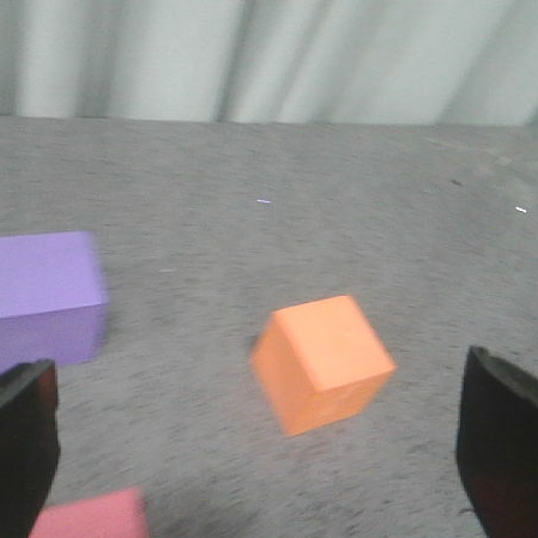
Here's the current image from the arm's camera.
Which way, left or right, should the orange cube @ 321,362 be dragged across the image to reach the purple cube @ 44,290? left
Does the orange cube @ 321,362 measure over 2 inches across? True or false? True
